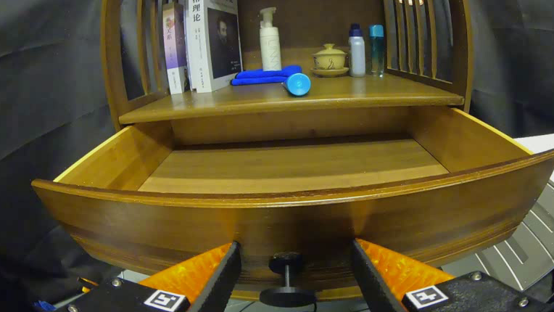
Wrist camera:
[request] Say which is more distant from the camera: the wooden drawer located at (291, 220) or the white pump bottle located at (269, 42).
[reply] It's the white pump bottle.
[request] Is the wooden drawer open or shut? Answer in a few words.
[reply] Open
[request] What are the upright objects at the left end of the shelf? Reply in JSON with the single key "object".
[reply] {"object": "books"}
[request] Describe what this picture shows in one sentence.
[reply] A gripper with two orange-padded fingers is in front of a wooden cabinet with an open, empty drawer, below a shelf holding books, bottles, a blue cloth and a lidded cup on a saucer.
[request] Camera distance of the blue cylinder located at (298, 83)?
[reply] 29.5 centimeters or so.
